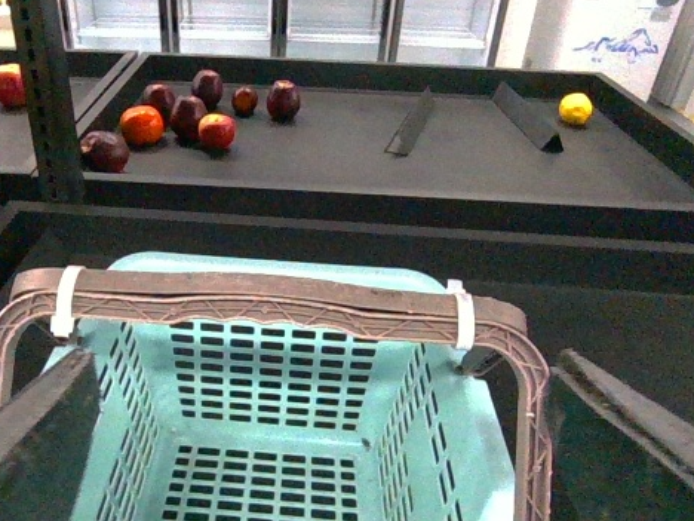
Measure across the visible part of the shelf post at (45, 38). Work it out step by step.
True size ≈ 5.9 cm
Opposite edges: (17, 44), (62, 36)
Size in the image = √((62 - 17)² + (44 - 36)²) = 46 px
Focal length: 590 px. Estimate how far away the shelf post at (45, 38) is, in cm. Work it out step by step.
Depth = focal length × true size / size in the image = 590 × 5.9 / 46 = 75.7 cm
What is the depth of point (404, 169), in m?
1.14
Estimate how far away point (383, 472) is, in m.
0.54
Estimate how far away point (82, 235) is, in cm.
84.7
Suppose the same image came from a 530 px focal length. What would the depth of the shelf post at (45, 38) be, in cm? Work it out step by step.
Depth = focal length × true size / size in the image = 530 × 5.9 / 46 = 68.0 cm
